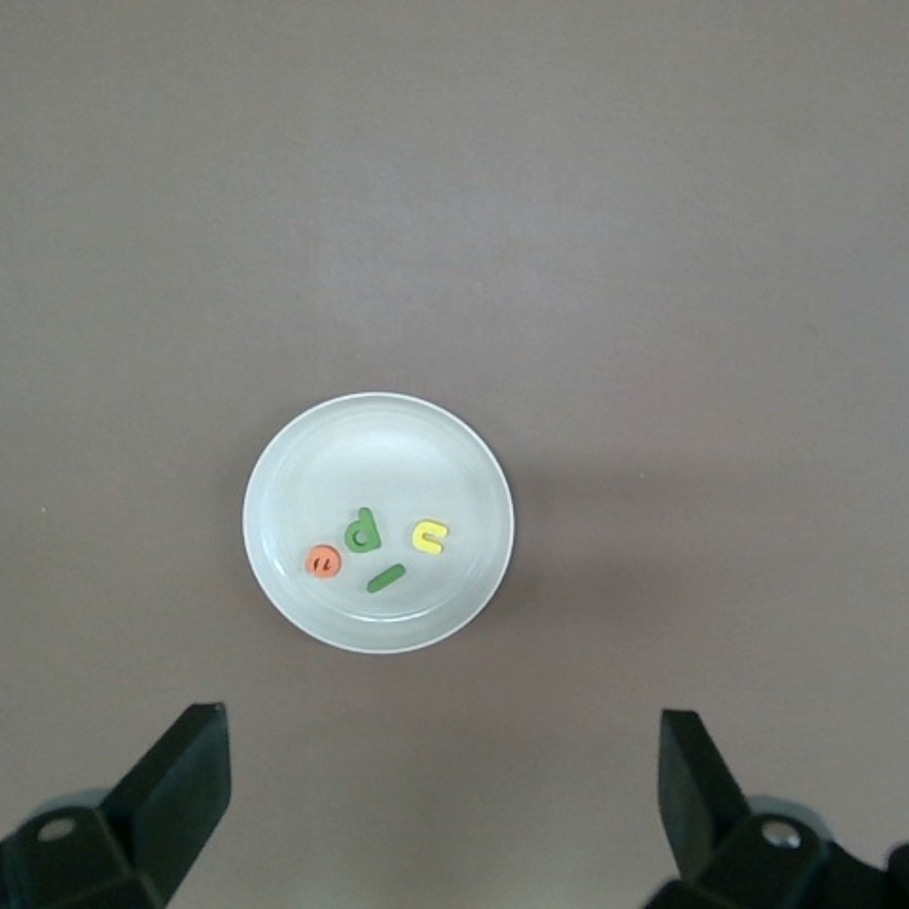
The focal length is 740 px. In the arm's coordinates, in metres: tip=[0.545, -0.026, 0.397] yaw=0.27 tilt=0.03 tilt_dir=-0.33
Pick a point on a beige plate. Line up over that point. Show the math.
Beige plate: at (377, 442)
Where the gripper would land: (468, 469)
Offset right in the image ≈ -0.067 m
Offset up in the image ≈ 0.021 m
Image right, in the arm's axes = (cos(yaw), sin(yaw)) = (cos(0.27), sin(0.27)) = (0.964, 0.267)
Image up, in the arm's axes = (-sin(yaw), cos(yaw)) = (-0.267, 0.964)
Move = offset right × image right + offset up × image up = -0.067 × (0.964, 0.267) + 0.021 × (-0.267, 0.964) = (-0.070, 0.002) m
New position = tip + move = (0.545, -0.026) + (-0.070, 0.002) = (0.475, -0.024) m
Length of the move = √((-0.070)² + 0.002²) = 0.070 m
Lined up to begin with (within 0.02 m)? 0.070 ≥ 0.02, so no
